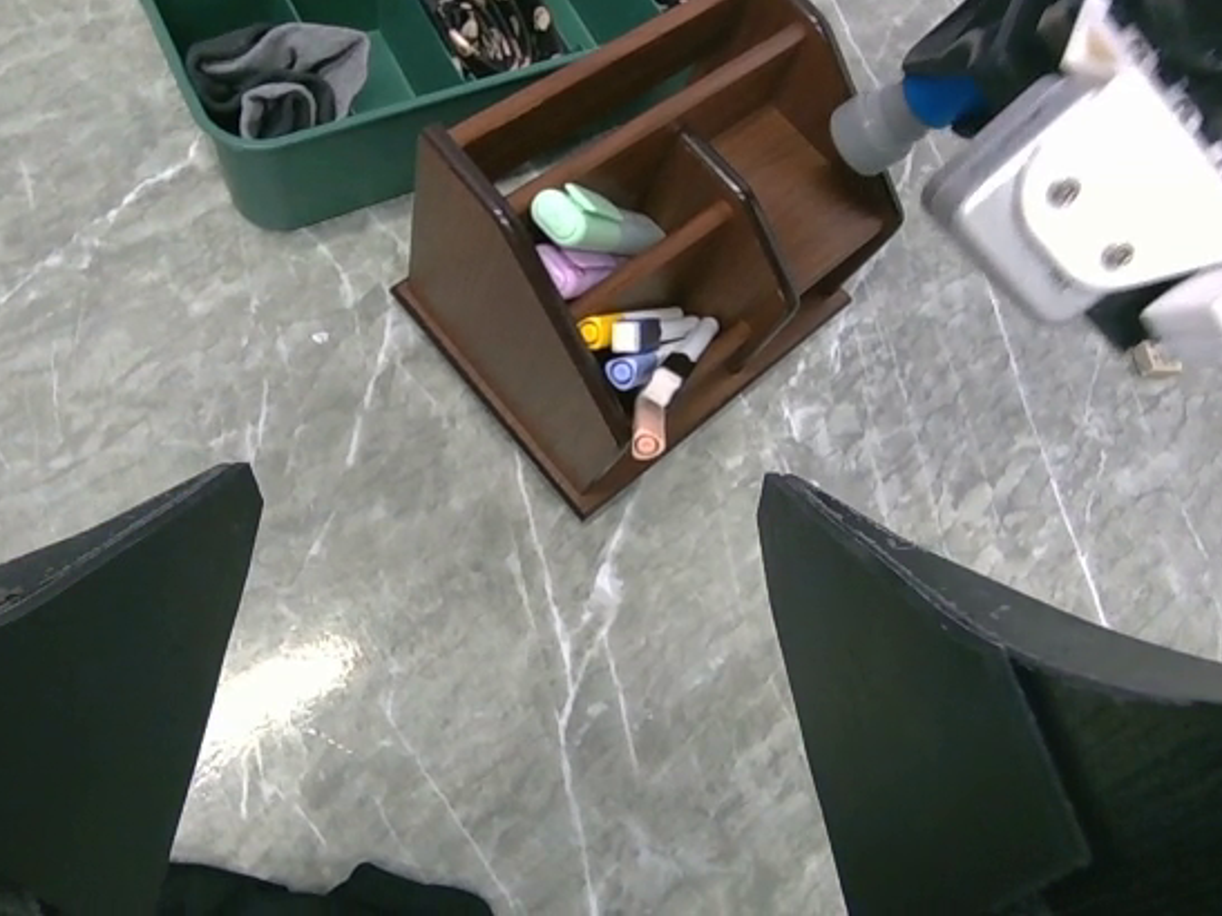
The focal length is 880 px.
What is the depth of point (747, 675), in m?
0.400
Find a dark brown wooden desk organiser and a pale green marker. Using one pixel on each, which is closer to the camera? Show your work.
Dark brown wooden desk organiser: pixel (780, 188), depth ≈ 40.1 cm
Pale green marker: pixel (577, 217), depth ≈ 30.8 cm
Depths: 30.8 < 40.1
Closer to the camera: pale green marker
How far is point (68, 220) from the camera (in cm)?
42.6
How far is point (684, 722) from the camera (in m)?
0.387
